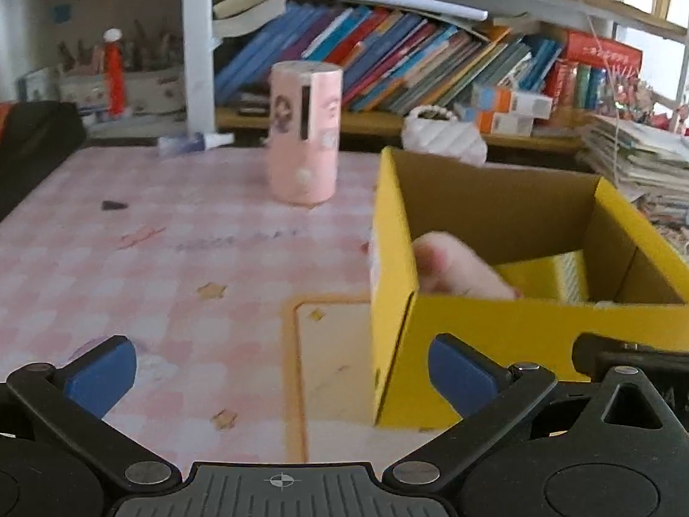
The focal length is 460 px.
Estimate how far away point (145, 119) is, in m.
0.817
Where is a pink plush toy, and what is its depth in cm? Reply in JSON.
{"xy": [450, 269], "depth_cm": 30.5}
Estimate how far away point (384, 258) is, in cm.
33.1
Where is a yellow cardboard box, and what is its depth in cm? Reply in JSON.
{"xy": [508, 213], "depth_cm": 40.9}
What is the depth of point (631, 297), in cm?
31.1
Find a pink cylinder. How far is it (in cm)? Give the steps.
Pixel: (304, 130)
Edges: (269, 131), (338, 134)
Span in pixels = sqrt((338 - 269)**2 + (134 - 131)**2) = 69 px
True span ~ 8.0 cm
Depth = focal length * true span / span in pixels = 460 * 8.0 / 69 = 53.3 cm
